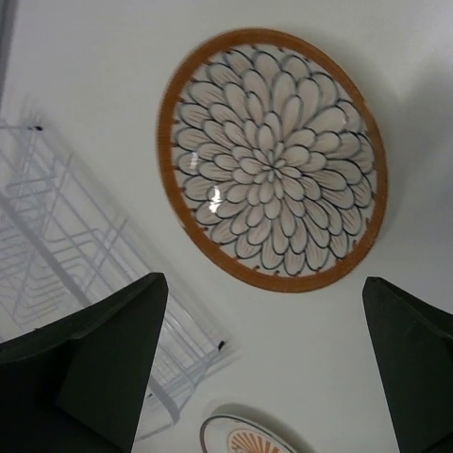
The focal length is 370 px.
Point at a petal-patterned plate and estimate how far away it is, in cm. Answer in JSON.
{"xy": [274, 160], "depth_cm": 31.2}
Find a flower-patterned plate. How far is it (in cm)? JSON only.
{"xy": [223, 433], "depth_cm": 52.4}
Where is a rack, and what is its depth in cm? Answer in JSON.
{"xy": [26, 273], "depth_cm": 63.6}
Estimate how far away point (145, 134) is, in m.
0.376
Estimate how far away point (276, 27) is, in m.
0.269
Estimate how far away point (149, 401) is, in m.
0.610
